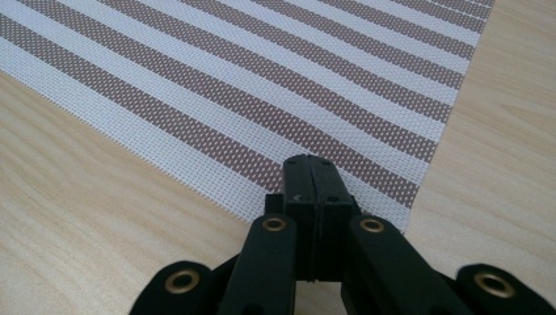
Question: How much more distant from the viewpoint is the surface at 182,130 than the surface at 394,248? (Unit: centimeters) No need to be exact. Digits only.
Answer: 7

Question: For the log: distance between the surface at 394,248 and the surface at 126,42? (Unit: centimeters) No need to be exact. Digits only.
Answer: 16

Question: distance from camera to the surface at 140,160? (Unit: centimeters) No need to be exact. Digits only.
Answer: 12

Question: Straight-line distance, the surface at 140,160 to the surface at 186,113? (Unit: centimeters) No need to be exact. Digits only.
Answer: 3

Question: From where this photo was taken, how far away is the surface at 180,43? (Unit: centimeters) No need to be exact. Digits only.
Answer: 15

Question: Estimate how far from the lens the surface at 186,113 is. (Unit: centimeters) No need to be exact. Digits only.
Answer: 13

